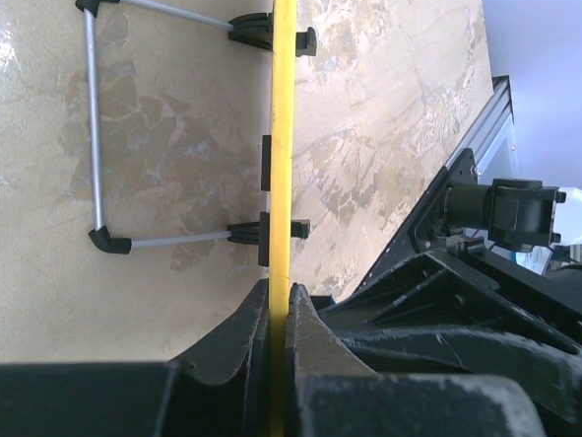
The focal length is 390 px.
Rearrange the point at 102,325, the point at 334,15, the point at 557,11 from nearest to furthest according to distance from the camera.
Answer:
the point at 102,325
the point at 334,15
the point at 557,11

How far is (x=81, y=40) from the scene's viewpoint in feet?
0.729

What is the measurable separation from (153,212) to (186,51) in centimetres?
11.2

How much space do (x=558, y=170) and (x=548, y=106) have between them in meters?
0.136

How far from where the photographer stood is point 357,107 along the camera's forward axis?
15.80 inches

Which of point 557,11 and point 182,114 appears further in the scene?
point 557,11

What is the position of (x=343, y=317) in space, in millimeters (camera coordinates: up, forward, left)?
(-50, 192, -26)

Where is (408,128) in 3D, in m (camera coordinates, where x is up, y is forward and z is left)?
(0.111, 0.474, -0.146)

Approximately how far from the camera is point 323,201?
0.383 meters

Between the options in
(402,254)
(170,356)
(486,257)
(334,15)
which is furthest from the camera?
(402,254)

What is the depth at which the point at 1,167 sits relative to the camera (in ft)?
0.671

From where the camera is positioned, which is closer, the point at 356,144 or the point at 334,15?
the point at 334,15

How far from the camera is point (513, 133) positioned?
0.723 meters

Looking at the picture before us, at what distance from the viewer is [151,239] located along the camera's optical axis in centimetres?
26.5

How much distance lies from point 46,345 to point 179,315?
0.281 ft

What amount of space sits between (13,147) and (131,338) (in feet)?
0.455

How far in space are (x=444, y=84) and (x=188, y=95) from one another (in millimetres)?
394

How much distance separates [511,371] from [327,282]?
274mm

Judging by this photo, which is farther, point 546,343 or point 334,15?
point 334,15

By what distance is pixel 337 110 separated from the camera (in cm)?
38.0

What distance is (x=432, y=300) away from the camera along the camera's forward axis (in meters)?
0.185

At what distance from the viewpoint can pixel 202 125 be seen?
28.1 centimetres

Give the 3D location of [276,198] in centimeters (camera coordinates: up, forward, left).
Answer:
(0.6, 10.9, 0.4)
